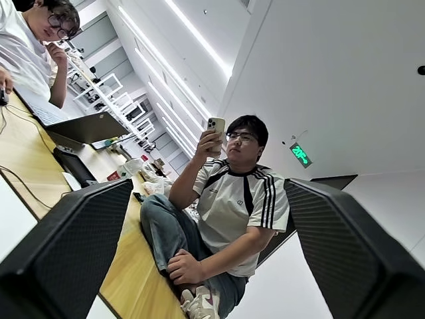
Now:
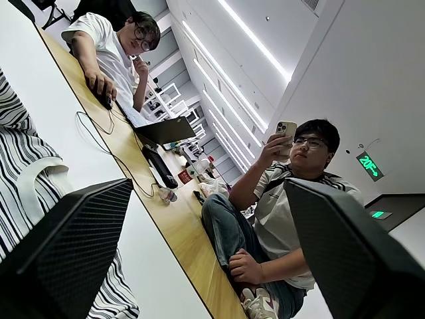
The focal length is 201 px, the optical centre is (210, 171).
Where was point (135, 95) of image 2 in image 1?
[54, 86]
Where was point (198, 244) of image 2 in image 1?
[129, 254]
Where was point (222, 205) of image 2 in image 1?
[160, 206]
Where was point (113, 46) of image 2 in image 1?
[17, 28]
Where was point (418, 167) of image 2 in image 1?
[339, 154]
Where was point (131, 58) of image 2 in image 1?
[44, 44]
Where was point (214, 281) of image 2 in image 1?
[147, 290]
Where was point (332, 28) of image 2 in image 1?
[264, 26]
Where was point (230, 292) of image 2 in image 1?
[167, 297]
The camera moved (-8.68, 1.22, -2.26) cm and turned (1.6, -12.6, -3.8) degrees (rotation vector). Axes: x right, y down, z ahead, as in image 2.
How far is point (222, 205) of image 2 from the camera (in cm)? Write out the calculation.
In image 1: (160, 206)
Lens distortion: small
Corrected for the turn = (160, 206) rotated by (-1.6, 12.6, 3.8) degrees = (203, 209)
Parallax in x = 203 - 222 = -19 px
Pixels from centre = 203 - 210 = -7 px
Depth = (focal length * move right - pixels from centre * move ahead) / parallax = (201 * (-8.68) - (-7) * (-2.26)) / (-19) = (-1744.68 - 15.82) / (-19) = -1760.5 / (-19) = 92.7 cm
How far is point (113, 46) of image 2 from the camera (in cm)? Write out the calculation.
In image 1: (17, 28)
Lens distortion: too large to triangulate
Estimated depth: about 105.8 cm
